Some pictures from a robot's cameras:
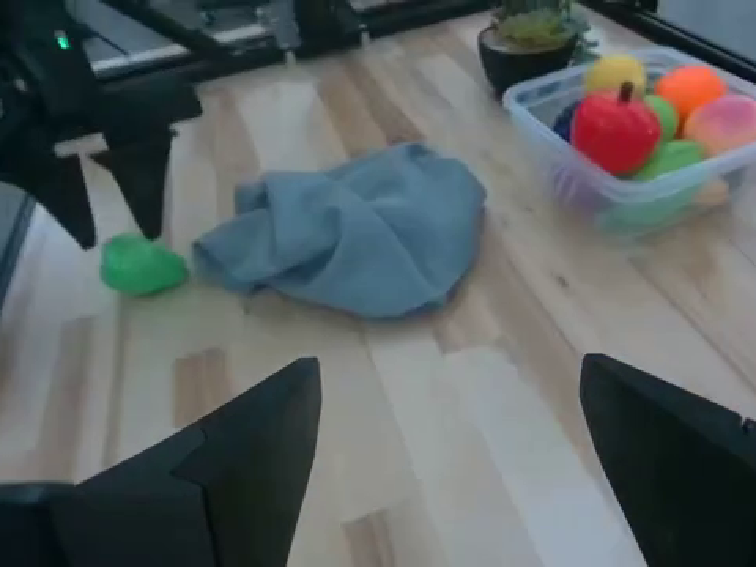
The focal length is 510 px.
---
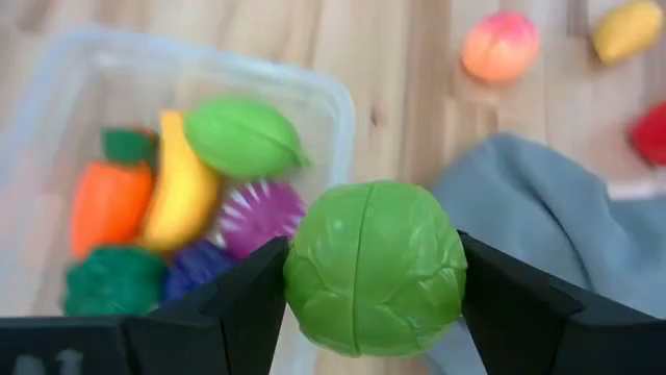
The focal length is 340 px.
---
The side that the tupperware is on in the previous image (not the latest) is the right.
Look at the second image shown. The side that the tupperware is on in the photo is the left.
